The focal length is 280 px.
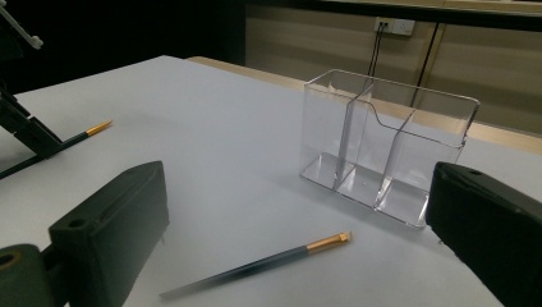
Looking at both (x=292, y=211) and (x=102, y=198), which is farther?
(x=292, y=211)

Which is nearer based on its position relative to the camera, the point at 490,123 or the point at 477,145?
the point at 477,145

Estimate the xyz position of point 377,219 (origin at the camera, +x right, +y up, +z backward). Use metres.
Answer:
(0.094, -0.059, -0.243)

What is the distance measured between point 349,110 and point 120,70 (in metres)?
0.544

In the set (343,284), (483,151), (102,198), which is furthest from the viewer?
(483,151)

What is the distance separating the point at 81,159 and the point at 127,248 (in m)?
0.307

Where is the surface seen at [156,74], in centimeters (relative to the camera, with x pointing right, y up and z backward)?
(-23.2, 15.8, -56.4)

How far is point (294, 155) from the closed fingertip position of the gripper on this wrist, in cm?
21.4

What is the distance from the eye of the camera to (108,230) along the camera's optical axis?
61 mm

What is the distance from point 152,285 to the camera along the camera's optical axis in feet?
0.630

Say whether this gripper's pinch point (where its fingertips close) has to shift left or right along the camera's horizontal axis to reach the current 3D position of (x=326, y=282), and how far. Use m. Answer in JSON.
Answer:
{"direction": "right", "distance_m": 0.031}

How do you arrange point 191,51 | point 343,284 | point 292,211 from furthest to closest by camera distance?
point 191,51 → point 292,211 → point 343,284

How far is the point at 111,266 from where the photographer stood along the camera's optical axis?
0.062 metres

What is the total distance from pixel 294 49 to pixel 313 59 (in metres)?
0.138

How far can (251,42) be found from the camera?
1.828m

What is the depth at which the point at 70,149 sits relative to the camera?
13.14 inches

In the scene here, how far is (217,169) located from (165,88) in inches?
10.66

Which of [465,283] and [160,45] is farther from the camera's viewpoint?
[160,45]

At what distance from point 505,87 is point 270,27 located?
1.239m

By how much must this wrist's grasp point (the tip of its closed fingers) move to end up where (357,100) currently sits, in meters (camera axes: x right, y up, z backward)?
(0.058, 0.047, -0.103)

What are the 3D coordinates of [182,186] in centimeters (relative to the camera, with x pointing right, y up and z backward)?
(-8.9, -3.4, -28.0)

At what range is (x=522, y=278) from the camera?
0.201 ft

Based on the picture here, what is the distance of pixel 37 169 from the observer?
30.0cm

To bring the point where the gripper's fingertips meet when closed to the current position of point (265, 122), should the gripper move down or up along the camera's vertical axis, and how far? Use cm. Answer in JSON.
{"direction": "up", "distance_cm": 4.9}

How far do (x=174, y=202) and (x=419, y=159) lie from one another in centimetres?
21.2

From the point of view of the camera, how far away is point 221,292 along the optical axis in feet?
0.618

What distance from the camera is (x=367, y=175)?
0.241 meters
